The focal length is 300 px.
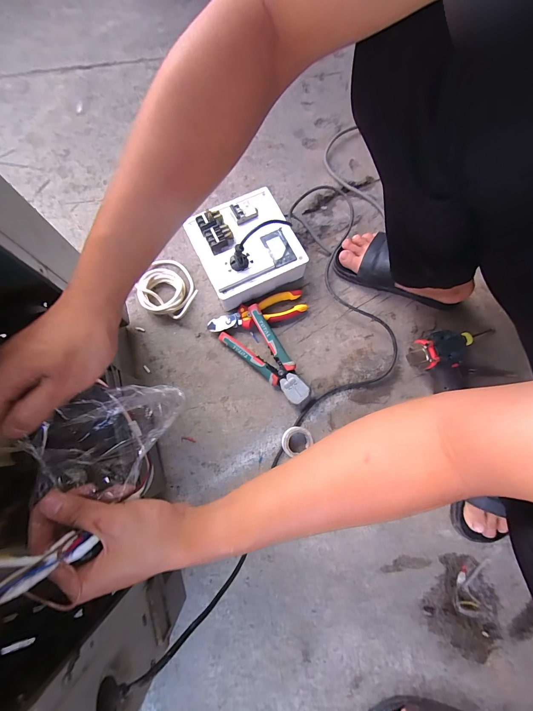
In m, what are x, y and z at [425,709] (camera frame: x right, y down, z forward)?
(0.242, 0.540, 0.464)

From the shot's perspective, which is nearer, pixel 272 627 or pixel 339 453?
pixel 339 453

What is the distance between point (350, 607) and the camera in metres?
0.51

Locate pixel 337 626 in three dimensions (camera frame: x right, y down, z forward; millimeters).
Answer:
(117, 447, 502)

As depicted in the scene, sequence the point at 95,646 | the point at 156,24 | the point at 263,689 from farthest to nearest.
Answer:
the point at 156,24, the point at 263,689, the point at 95,646

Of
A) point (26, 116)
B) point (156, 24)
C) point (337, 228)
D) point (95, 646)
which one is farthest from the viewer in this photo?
point (156, 24)

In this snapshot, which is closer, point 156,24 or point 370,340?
point 370,340

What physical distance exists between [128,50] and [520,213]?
106.4 centimetres

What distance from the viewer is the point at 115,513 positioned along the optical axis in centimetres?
25.5

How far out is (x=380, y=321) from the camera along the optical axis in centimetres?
60.8

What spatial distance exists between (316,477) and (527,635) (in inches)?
22.03

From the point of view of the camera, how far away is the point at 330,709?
1.559 ft

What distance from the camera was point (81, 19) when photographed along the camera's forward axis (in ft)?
2.91

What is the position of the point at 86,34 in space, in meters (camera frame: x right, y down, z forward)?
(-0.511, -0.912, 0.866)

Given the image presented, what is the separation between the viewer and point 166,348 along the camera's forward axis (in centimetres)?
61.8

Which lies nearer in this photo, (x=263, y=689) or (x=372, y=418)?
(x=372, y=418)

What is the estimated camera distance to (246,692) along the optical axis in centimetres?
47.9

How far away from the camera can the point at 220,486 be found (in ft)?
1.83

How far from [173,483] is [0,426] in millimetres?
366

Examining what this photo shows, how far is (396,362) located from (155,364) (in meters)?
0.48

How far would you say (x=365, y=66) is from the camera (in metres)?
0.25

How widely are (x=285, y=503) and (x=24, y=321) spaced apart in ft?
1.83

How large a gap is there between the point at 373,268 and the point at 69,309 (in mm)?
533
